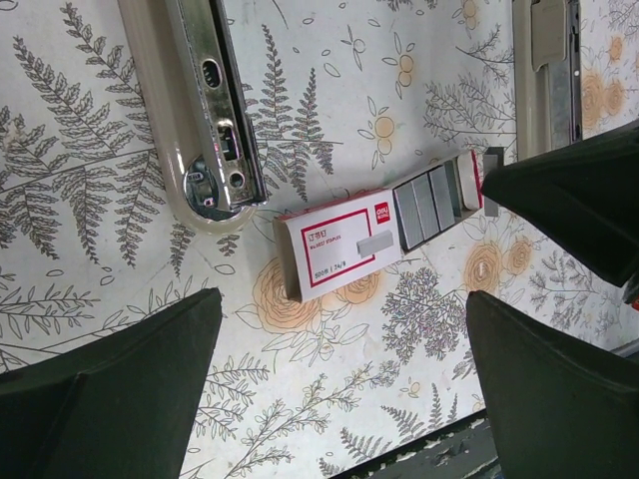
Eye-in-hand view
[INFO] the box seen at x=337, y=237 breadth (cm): 4
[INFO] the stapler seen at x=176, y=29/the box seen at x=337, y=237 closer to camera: stapler
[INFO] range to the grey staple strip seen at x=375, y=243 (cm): 22
